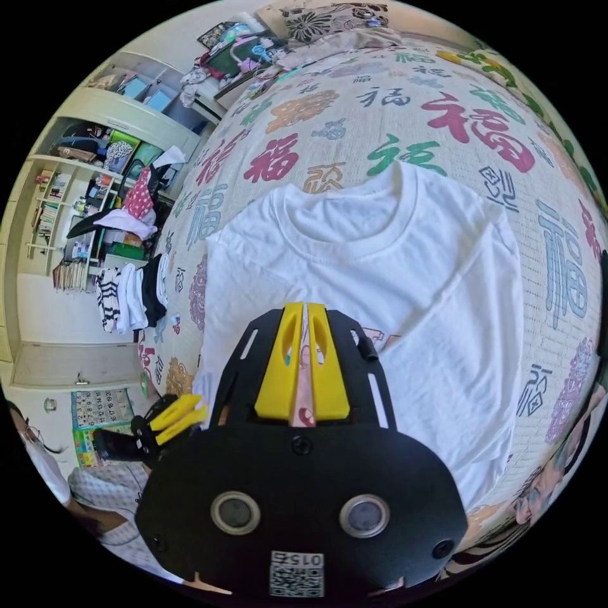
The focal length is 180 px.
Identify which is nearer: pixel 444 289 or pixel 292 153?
pixel 444 289

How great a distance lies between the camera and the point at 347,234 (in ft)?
0.60

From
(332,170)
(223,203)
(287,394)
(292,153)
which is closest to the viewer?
(287,394)

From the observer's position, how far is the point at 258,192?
26.4cm

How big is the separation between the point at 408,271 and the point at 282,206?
190 millimetres

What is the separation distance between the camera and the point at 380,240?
0.542ft

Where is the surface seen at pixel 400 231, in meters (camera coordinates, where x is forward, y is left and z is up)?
(0.156, -0.101, 0.077)

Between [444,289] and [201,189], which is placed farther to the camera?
[201,189]

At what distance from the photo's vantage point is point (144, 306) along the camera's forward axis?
0.37m

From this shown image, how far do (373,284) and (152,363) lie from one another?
682mm

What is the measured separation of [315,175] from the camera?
21.1cm

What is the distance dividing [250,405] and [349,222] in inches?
7.69

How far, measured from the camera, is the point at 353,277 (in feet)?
0.58

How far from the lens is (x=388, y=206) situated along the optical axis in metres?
0.16

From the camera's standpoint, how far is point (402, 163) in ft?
0.48

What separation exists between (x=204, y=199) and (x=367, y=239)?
410mm

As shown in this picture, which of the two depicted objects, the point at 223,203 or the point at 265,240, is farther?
the point at 223,203

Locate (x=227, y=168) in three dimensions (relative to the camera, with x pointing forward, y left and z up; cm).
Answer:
(32.3, 17.6, 32.6)

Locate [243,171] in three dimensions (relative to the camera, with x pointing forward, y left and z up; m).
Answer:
(0.291, 0.119, 0.277)

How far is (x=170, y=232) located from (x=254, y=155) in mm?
377

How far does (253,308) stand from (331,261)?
0.12m

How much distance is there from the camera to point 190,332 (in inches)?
13.07

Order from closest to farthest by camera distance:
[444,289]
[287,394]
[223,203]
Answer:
[287,394], [444,289], [223,203]
